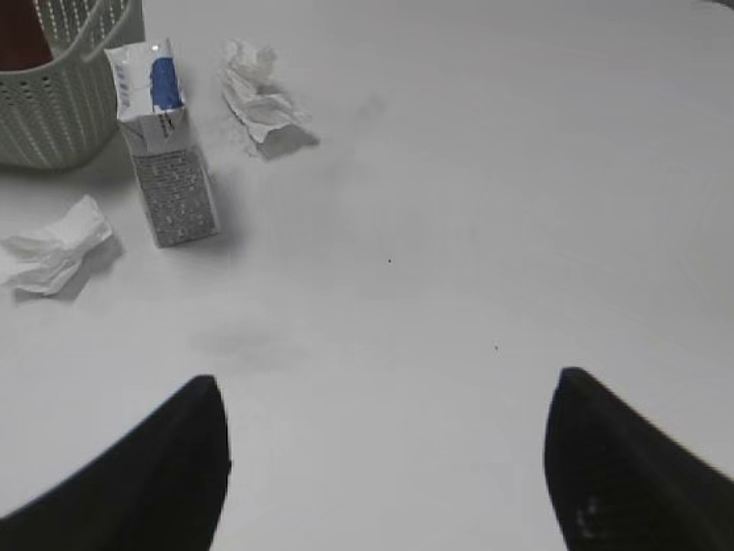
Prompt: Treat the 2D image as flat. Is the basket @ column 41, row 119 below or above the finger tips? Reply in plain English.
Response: In the 2D image, the basket @ column 41, row 119 is above the finger tips.

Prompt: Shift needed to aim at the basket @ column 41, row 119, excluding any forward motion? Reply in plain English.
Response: Needs 20.9 cm left and 0.4 cm up to point at the basket @ column 41, row 119.

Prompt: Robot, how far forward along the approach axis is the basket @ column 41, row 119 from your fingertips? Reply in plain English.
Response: The basket @ column 41, row 119: 31.4 cm.

